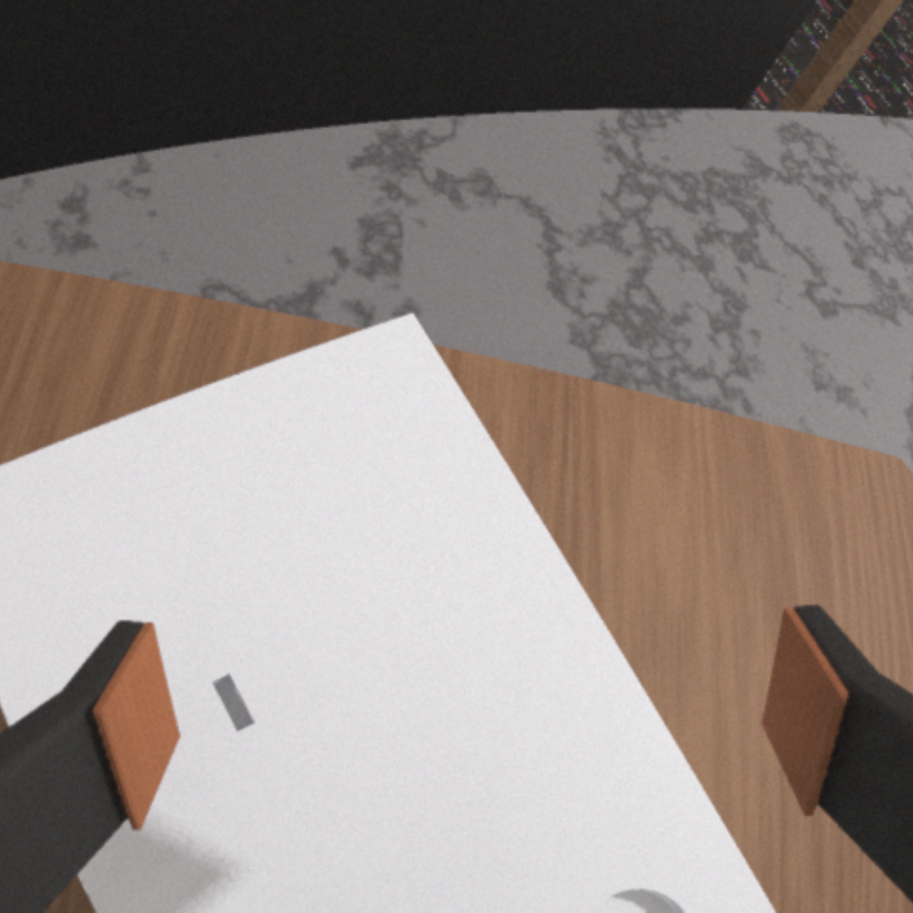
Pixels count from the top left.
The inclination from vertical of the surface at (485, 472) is 90°.
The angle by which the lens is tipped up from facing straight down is 31°.
